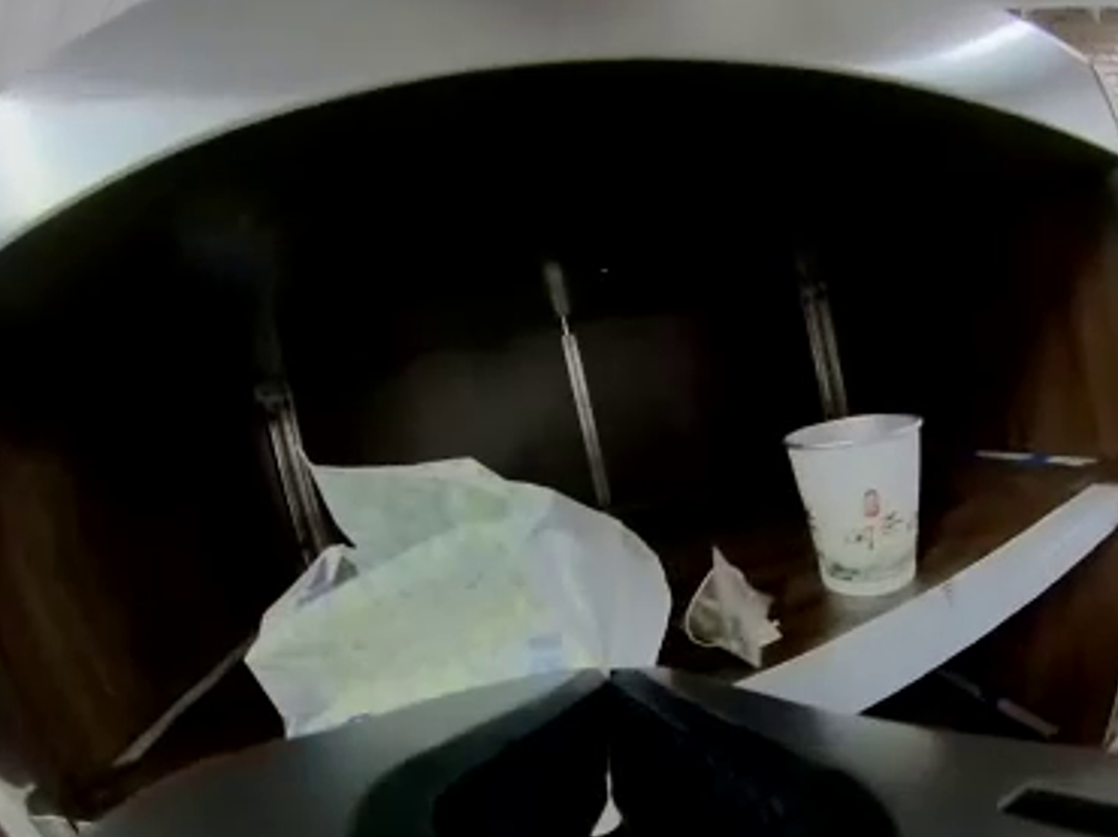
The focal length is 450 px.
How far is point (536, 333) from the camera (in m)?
0.47
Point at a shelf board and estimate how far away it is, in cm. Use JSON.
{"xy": [983, 587], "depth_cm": 18.1}
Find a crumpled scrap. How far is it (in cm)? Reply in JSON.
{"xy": [732, 614], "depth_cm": 19.7}
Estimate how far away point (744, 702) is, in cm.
7.7
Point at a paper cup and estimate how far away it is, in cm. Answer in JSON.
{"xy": [856, 497], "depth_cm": 19.8}
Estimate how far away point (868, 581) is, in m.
0.20
